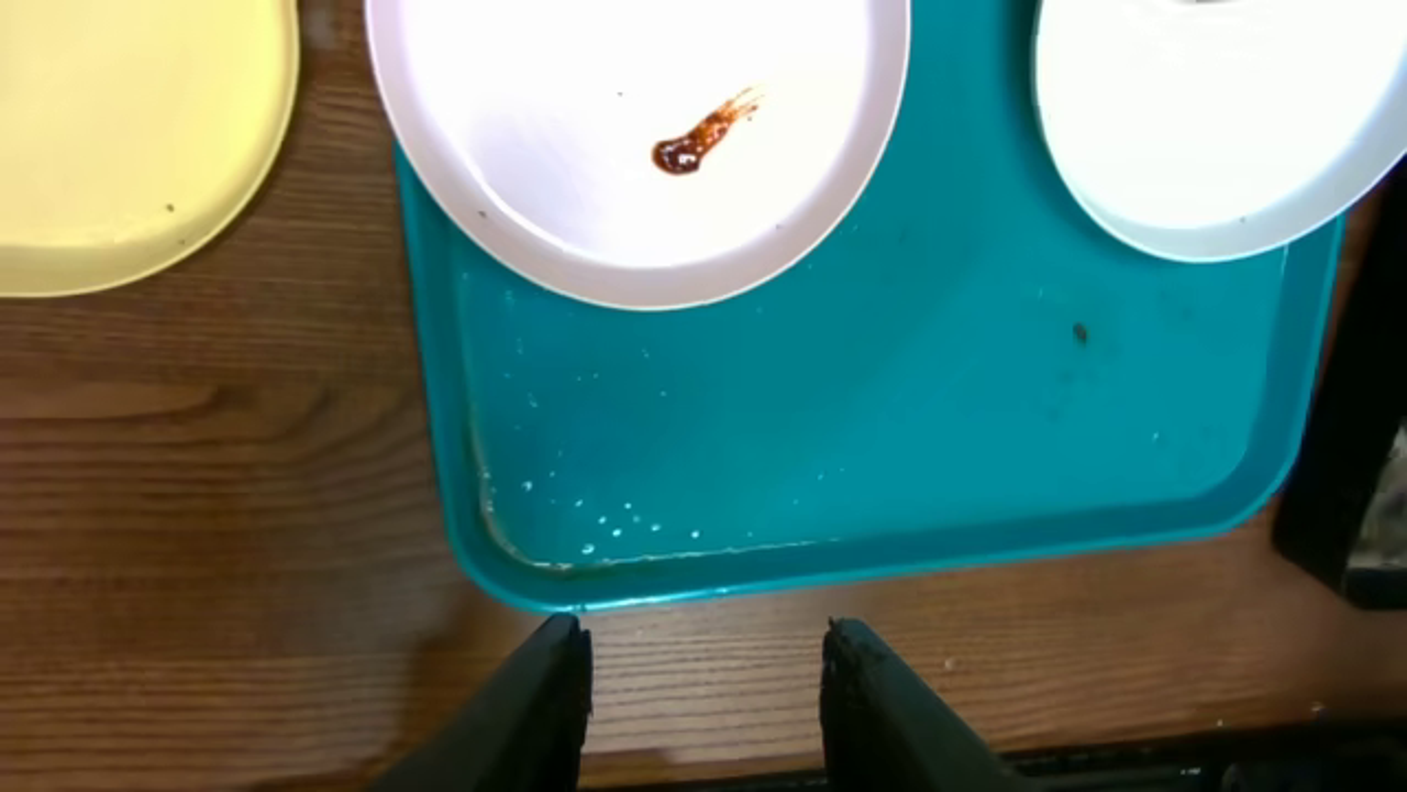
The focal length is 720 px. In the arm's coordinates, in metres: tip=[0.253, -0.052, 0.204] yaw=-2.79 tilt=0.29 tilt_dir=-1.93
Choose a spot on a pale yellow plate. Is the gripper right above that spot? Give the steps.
Pale yellow plate: at (111, 133)
Where the gripper would land: (608, 359)
Offset right in the picture ≈ -0.167 m
Offset up in the picture ≈ 0.084 m
Picture right, in the arm's axes = (cos(yaw), sin(yaw)) = (cos(-2.79), sin(-2.79)) = (-0.939, -0.344)
Picture up, in the arm's axes = (-sin(yaw), cos(yaw)) = (0.344, -0.939)
Move = offset right × picture right + offset up × picture up = -0.167 × (-0.939, -0.344) + 0.084 × (0.344, -0.939) = (0.186, -0.021) m
New position = tip + move = (0.253, -0.052) + (0.186, -0.021) = (0.439, -0.073) m
Length of the move = √(0.186² + (-0.021)²) = 0.187 m
Lined up (within 0.02 m)? 0.187 ≥ 0.02, so no
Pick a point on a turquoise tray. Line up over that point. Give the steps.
Turquoise tray: at (882, 419)
Where the gripper would land: (608, 359)
Offset right in the picture ≈ 0.123 m
Offset up in the picture ≈ -0.031 m
Picture right, in the arm's axes = (cos(yaw), sin(yaw)) = (cos(-2.79), sin(-2.79)) = (-0.939, -0.344)
Picture up, in the arm's axes = (-sin(yaw), cos(yaw)) = (0.344, -0.939)
Move = offset right × picture right + offset up × picture up = 0.123 × (-0.939, -0.344) + (-0.031) × (0.344, -0.939) = (-0.126, -0.013) m
New position = tip + move = (0.253, -0.052) + (-0.126, -0.013) = (0.127, -0.065) m
Length of the move = √((-0.126)² + (-0.013)²) = 0.127 m
Lined up already (within 0.02 m)? 0.127 ≥ 0.02, so no
